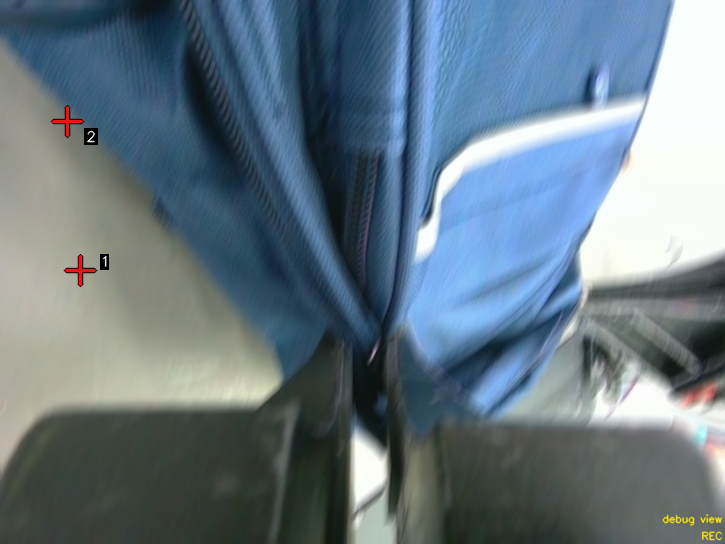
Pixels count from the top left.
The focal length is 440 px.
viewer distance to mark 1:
141 mm
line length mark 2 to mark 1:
46 mm
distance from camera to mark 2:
134 mm
